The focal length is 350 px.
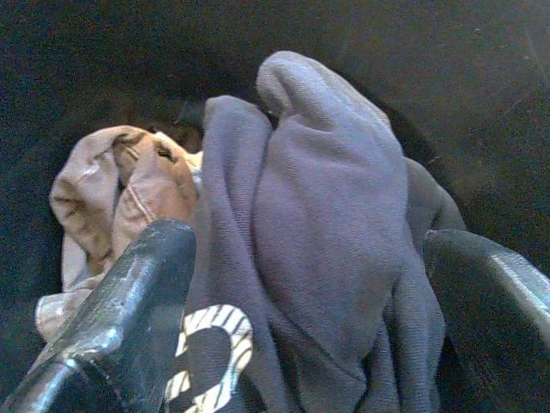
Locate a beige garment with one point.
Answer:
(112, 188)

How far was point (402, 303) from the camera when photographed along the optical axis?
0.381 ft

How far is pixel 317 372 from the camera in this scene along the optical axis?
0.11 metres

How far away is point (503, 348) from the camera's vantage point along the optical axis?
68 millimetres

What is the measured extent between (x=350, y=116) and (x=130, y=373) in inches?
4.61

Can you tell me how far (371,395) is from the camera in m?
0.11

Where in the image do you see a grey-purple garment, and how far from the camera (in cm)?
[326,215], 11.5 cm

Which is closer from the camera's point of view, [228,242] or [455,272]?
[455,272]

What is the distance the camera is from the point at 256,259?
11.6cm

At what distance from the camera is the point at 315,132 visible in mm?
135

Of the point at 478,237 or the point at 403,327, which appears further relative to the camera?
the point at 403,327

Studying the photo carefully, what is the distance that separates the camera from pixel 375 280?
0.11 meters

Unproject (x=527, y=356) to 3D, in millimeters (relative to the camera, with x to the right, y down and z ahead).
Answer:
(44, 27, 62)

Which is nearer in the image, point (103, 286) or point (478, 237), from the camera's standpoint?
point (103, 286)

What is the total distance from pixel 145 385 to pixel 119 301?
1.8 cm

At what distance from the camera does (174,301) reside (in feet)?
0.26

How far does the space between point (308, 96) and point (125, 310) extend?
111mm

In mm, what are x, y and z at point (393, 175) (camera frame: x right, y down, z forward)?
(43, -12, 132)
